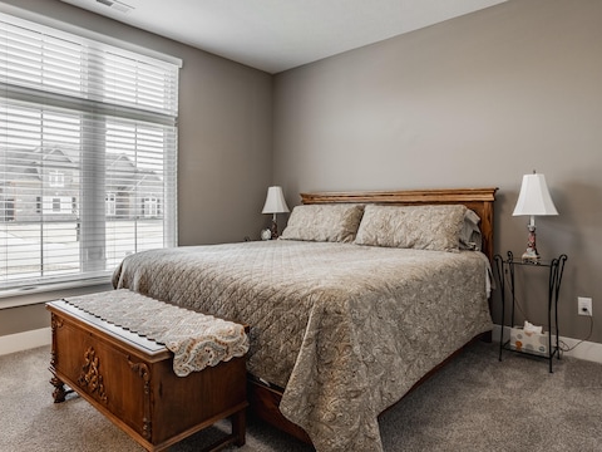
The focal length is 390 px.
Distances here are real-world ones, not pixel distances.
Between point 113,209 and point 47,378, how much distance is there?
4.64 feet

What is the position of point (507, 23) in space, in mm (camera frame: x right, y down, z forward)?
(1528, -1500, 2912)

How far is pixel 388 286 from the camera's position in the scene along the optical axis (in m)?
1.73

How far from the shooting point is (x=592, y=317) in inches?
102

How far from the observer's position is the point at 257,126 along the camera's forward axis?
4409 mm

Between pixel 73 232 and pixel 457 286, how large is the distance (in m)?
2.80

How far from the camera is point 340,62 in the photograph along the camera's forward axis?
3.95 metres

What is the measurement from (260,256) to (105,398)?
1.11 metres

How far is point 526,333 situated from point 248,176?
296cm

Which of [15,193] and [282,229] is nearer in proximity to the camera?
[15,193]

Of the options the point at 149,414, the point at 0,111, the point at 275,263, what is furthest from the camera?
the point at 0,111

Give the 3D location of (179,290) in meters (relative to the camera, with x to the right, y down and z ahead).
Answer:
(-0.65, 0.35, 2.13)

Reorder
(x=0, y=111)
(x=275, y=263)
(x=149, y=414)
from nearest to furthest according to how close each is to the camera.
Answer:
(x=149, y=414) < (x=275, y=263) < (x=0, y=111)

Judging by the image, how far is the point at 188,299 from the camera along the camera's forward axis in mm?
2060

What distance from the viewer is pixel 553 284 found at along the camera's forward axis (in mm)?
2725

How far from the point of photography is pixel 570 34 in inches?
104

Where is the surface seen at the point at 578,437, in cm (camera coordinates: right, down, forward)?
(122, 92, 172)

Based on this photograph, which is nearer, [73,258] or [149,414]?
[149,414]

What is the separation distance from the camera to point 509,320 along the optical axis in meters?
2.96

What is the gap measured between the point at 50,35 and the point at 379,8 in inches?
96.3

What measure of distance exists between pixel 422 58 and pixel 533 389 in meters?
2.64

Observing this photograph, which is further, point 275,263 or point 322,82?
point 322,82

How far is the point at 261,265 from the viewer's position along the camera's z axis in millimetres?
2117
